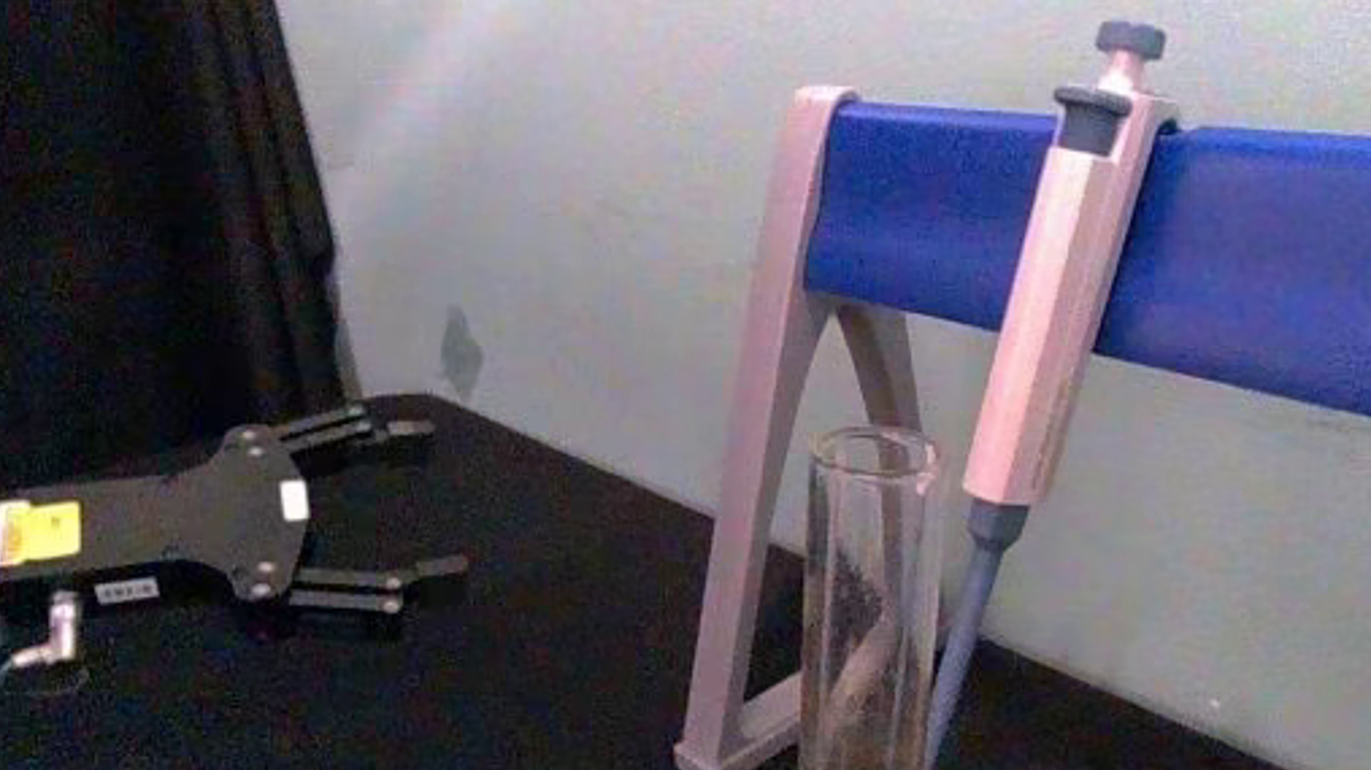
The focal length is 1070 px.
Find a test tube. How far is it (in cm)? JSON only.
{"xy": [872, 571], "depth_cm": 12.0}
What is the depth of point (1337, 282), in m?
0.268
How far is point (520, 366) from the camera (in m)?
0.799
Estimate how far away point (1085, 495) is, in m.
0.483
